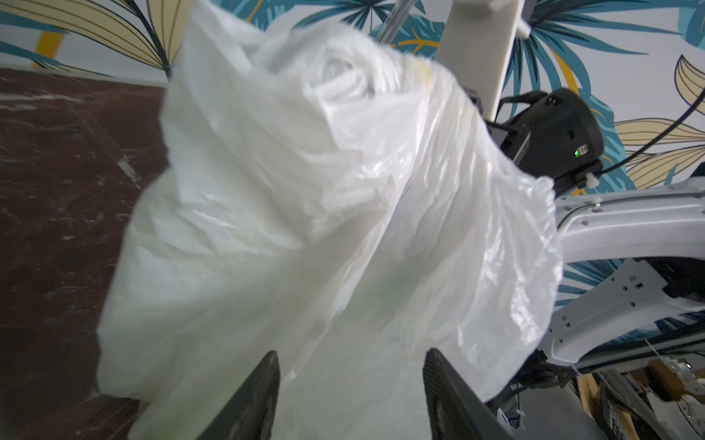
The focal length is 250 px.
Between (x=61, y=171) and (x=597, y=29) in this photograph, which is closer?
(x=61, y=171)

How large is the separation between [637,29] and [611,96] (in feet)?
0.38

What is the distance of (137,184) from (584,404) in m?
1.13

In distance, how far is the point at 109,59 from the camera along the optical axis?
384mm

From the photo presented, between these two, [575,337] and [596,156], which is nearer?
[596,156]

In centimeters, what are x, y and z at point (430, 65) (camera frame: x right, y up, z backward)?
(2.5, 4.6, -7.9)

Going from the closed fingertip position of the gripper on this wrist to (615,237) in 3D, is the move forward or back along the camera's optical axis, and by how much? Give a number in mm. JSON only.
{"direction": "forward", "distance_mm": 137}

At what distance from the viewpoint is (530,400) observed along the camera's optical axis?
0.55 m

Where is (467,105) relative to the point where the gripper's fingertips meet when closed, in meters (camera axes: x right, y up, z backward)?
(0.045, 0.092, -0.001)

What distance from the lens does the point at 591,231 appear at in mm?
230

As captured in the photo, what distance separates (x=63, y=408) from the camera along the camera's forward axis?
0.623 ft

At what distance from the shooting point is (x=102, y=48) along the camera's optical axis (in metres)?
0.37

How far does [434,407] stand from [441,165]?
0.259 feet

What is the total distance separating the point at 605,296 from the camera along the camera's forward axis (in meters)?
0.34

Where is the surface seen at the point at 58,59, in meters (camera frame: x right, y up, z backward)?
(-0.414, 0.210, -0.347)

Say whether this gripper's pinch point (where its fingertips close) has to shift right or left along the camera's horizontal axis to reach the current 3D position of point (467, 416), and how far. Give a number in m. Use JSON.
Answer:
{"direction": "right", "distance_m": 0.029}

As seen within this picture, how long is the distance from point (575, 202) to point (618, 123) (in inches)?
19.35

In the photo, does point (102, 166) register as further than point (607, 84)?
No

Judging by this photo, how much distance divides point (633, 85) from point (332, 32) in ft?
2.54

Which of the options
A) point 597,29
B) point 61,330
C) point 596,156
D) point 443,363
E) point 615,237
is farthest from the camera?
point 597,29

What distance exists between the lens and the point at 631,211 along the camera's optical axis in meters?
0.23

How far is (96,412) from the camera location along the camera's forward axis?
19.8 centimetres

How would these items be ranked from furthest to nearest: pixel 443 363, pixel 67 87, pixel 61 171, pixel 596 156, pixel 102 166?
pixel 67 87
pixel 102 166
pixel 61 171
pixel 596 156
pixel 443 363

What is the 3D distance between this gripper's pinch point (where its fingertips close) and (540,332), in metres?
0.09

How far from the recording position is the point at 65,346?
0.21 m

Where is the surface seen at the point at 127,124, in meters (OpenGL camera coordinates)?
(-0.318, 0.126, -0.351)
